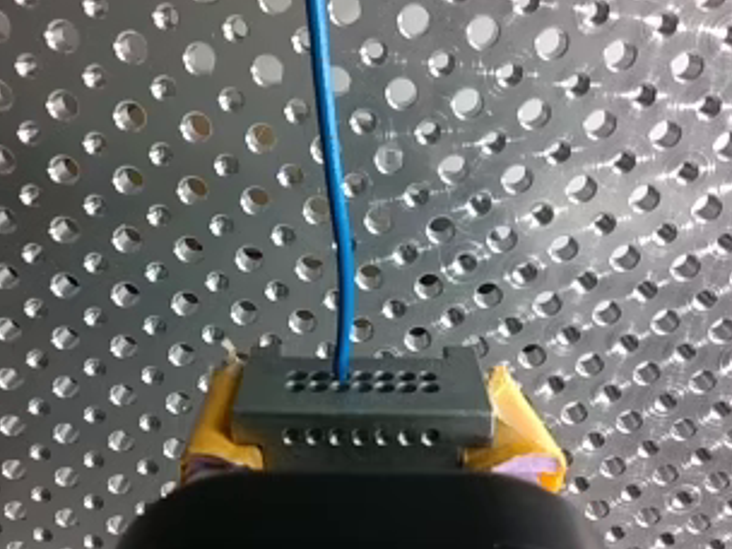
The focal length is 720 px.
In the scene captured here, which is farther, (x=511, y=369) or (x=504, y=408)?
(x=511, y=369)

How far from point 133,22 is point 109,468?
16.1 cm

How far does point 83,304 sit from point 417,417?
0.168 m

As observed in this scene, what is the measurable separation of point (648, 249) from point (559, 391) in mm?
58

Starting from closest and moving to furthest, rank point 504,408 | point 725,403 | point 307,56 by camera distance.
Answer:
point 504,408
point 307,56
point 725,403

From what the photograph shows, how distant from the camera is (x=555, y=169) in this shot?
0.743ft

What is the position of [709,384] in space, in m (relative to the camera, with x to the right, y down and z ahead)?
(0.121, 0.039, 0.258)

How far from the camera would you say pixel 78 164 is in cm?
22.6

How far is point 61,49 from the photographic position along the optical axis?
21.3 cm

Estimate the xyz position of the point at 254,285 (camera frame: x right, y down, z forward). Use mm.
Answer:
(-38, 4, 242)

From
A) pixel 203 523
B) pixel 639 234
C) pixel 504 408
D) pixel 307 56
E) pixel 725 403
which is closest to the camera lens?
pixel 203 523

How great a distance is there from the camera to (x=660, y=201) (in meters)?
0.231

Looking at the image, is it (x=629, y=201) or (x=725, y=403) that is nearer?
(x=629, y=201)

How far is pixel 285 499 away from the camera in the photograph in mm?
78

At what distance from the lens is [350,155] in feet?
0.737

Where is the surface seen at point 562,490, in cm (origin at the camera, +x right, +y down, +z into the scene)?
(7.4, 8.2, 27.5)

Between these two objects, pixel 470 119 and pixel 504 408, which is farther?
pixel 470 119

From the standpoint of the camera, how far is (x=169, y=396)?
0.851ft

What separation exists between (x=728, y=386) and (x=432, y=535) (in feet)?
0.719

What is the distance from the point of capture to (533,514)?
77 mm

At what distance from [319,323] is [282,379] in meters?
0.124

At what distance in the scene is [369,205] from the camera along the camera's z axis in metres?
0.231

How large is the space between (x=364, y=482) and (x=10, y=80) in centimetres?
19.0
